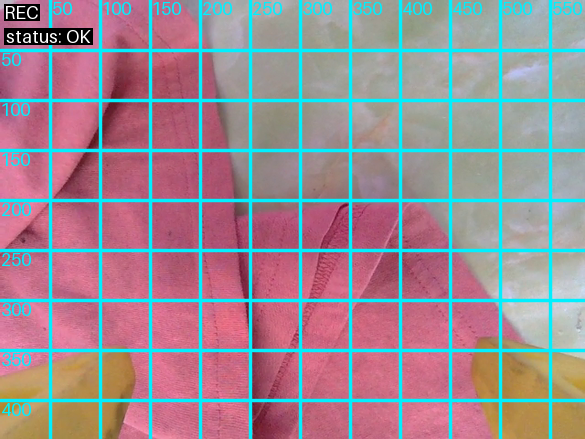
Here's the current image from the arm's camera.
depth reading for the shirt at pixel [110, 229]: 162 millimetres
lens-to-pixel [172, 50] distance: 156 millimetres
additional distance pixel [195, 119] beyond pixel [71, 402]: 86 millimetres
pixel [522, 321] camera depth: 137 millimetres
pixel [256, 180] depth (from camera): 153 millimetres
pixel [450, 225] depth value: 141 millimetres
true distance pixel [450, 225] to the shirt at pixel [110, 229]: 148 millimetres
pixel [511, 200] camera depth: 138 millimetres
